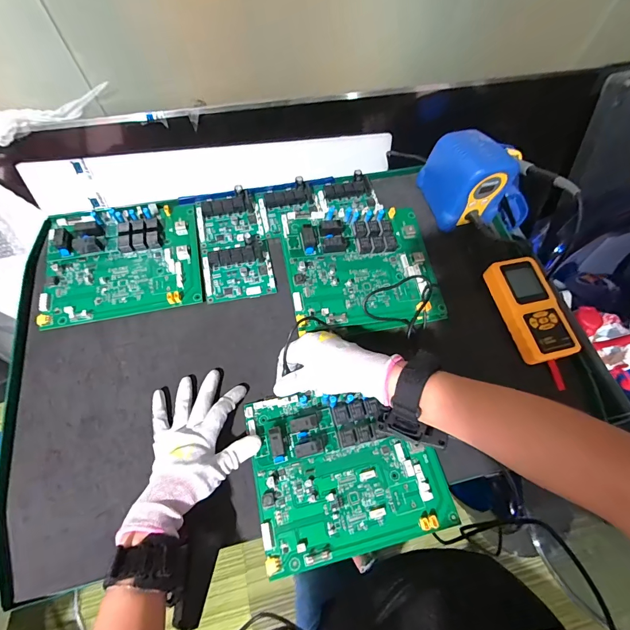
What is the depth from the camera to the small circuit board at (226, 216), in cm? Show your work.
Opposite edges: (198, 232), (259, 215)
Real size across the view ≈ 9.4 cm
Size in pixels = sqrt((259 - 198)^2 + (232 - 215)^2) = 63 px
Focal length ≈ 340 px
Depth = focal length * real size / size in pixels = 340 * 9.4 / 63 = 50.7 cm
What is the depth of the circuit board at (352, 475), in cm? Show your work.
Opposite edges: (256, 497), (436, 451)
Real size across the view ≈ 20.1 cm
Size in pixels = sqrt((436 - 256)^2 + (497 - 451)^2) = 186 px
Depth = focal length * real size / size in pixels = 340 * 20.1 / 186 = 36.7 cm
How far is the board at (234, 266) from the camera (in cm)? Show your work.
Opposite edges: (202, 275), (272, 264)
Real size across the view ≈ 9.8 cm
Size in pixels = sqrt((272 - 202)^2 + (275 - 264)^2) = 71 px
Depth = focal length * real size / size in pixels = 340 * 9.8 / 71 = 46.9 cm
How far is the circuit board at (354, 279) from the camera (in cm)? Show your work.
Opposite edges: (286, 270), (433, 271)
Real size across the view ≈ 20.1 cm
Size in pixels = sqrt((433 - 286)^2 + (271 - 270)^2) = 147 px
Depth = focal length * real size / size in pixels = 340 * 20.1 / 147 = 46.5 cm
